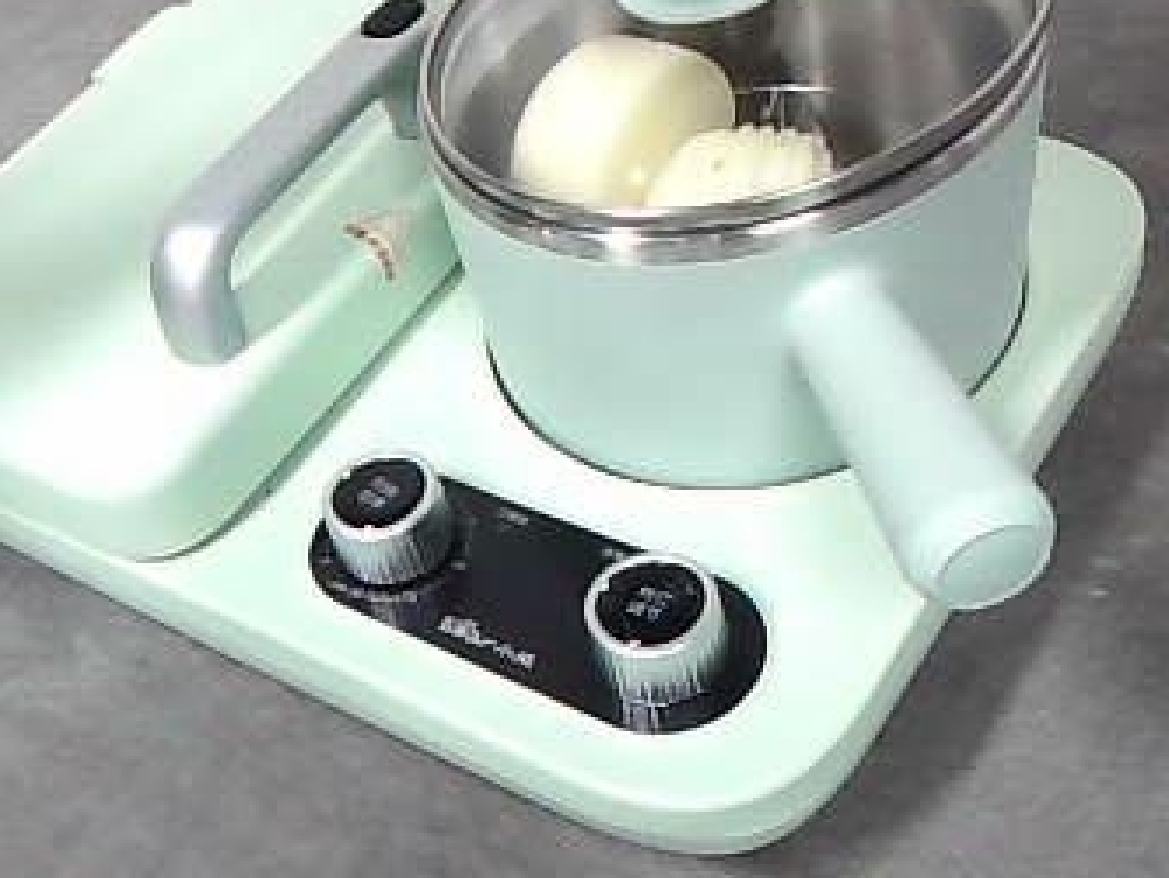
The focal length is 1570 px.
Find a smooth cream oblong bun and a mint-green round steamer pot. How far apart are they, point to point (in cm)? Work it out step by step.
Smooth cream oblong bun: at (617, 99), depth ~ 42.1 cm
Mint-green round steamer pot: at (796, 334), depth ~ 36.9 cm
Offset in the image plane ~ 7.8 cm
Depth offset = 42.1 - 36.9 = 5.2 cm
Distance = sqrt(offset in the image plane**2 + depth offset**2) = sqrt(7.8**2 + 5.2**2) = 9.4 cm
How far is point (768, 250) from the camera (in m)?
0.357
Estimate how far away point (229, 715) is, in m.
0.483
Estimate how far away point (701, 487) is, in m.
0.421
